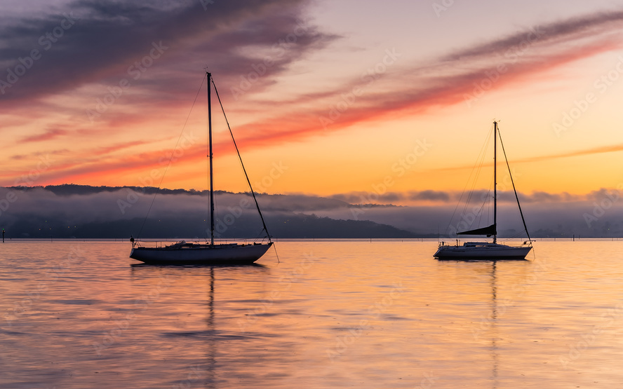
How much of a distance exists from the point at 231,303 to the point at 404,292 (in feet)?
47.4

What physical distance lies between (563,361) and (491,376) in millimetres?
3867

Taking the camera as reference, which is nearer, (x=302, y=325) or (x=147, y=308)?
(x=302, y=325)

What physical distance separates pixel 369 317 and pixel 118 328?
12.3 m

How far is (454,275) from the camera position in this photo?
6957cm

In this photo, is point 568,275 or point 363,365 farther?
point 568,275

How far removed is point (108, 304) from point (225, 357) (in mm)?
20859

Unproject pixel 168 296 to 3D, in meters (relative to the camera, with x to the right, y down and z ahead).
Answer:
(-10.13, 7.22, 45.79)

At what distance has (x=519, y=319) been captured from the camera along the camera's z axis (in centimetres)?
3215

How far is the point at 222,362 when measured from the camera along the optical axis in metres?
21.2

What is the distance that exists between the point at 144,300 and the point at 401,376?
90.1 ft

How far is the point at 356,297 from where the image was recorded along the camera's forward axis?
44.4 meters

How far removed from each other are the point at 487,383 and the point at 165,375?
926 centimetres

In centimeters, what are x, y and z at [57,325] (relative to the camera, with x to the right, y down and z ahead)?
(-1200, 619, 3048)

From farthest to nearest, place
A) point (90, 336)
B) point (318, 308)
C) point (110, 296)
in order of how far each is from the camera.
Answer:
point (110, 296), point (318, 308), point (90, 336)

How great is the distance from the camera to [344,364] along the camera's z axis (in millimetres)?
21080

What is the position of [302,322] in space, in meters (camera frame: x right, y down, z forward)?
(-0.46, 6.27, 31.68)

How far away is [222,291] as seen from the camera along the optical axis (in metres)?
49.5

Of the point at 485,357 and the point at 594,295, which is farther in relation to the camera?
the point at 594,295

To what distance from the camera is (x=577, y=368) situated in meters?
20.2

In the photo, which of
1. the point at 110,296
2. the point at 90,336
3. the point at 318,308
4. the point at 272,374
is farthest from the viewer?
the point at 110,296

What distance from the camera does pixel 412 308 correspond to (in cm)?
3741

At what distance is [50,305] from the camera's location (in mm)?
39881
